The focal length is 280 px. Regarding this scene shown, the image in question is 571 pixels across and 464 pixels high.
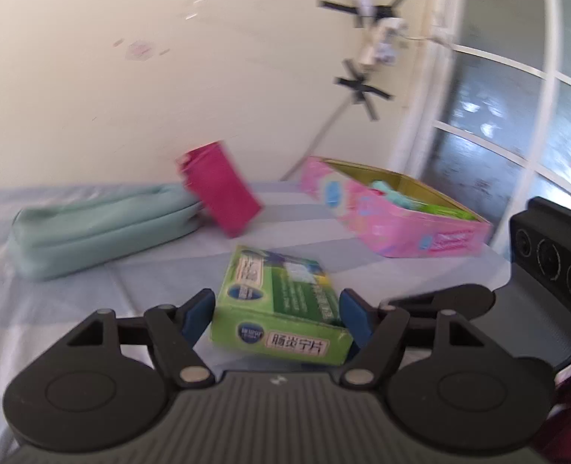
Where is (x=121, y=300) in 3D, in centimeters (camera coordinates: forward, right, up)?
(18.0, -12.3, -5.2)

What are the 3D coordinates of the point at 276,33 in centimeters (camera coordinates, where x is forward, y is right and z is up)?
(41.1, -1.3, 35.7)

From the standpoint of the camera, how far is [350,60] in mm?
532

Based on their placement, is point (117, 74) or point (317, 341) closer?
point (317, 341)

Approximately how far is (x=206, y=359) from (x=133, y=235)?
13.1 centimetres

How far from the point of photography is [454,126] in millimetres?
672

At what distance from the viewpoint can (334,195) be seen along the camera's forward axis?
1.495 feet

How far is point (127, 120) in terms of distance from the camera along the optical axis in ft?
1.149

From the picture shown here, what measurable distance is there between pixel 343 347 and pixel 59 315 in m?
0.190

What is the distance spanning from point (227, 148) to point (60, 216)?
1.065ft

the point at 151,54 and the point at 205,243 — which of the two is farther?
the point at 151,54

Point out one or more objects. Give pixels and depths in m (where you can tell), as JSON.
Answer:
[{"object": "magenta pouch", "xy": [224, 194], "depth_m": 0.282}, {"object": "black speaker", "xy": [545, 250]}, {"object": "open pink box", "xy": [396, 224], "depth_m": 0.335}, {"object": "striped bed sheet", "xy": [97, 280], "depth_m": 0.188}, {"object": "green medicine box", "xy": [280, 310]}, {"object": "mint green pouch", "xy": [97, 228], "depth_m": 0.197}]

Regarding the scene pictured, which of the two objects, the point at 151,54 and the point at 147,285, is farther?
the point at 151,54

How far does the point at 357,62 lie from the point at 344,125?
0.520ft

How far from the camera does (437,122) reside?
71.1 cm

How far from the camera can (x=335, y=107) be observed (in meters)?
0.577

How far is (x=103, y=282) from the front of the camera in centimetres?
18.9

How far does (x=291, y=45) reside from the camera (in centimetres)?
44.0
